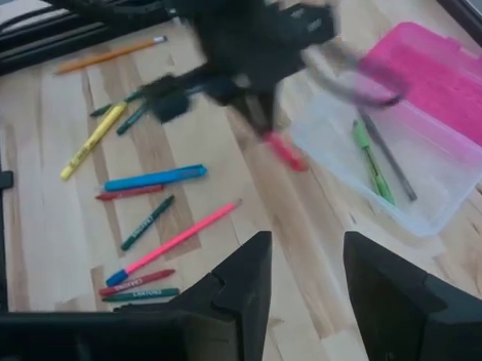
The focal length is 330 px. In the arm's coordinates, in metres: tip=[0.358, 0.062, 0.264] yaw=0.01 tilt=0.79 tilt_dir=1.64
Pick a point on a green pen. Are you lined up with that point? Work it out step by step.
Green pen: at (160, 209)
Where the gripper would land, going straight down: (300, 311)
Error right in the image ~ -0.174 m
Error up in the image ~ 0.120 m
Image right, in the arm's axes = (cos(yaw), sin(yaw)) = (cos(0.01), sin(0.01)) = (1.000, 0.010)
Image up, in the arm's axes = (-sin(yaw), cos(yaw)) = (-0.010, 1.000)
Move = error right * image right + error up * image up = -0.174 * (1.000, 0.010) + 0.120 * (-0.010, 1.000) = (-0.175, 0.118) m
New position = tip + move = (0.358, 0.062) + (-0.175, 0.118) = (0.183, 0.180) m
Distance to move = sqrt((-0.175)**2 + 0.118**2) = 0.211 m
Lined up (within 0.02 m)? 0.211 >= 0.02, so no
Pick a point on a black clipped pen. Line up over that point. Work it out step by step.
Black clipped pen: at (370, 126)
Where the gripper would land, going straight down: (300, 311)
Error right in the image ~ 0.100 m
Error up in the image ~ 0.235 m
Image right, in the arm's axes = (cos(yaw), sin(yaw)) = (cos(0.01), sin(0.01)) = (1.000, 0.010)
Image up, in the arm's axes = (-sin(yaw), cos(yaw)) = (-0.010, 1.000)
Move = error right * image right + error up * image up = 0.100 * (1.000, 0.010) + 0.235 * (-0.010, 1.000) = (0.098, 0.236) m
New position = tip + move = (0.358, 0.062) + (0.098, 0.236) = (0.456, 0.298) m
Distance to move = sqrt(0.098**2 + 0.236**2) = 0.256 m
Lined up to begin with (within 0.02 m)? 0.256 >= 0.02, so no
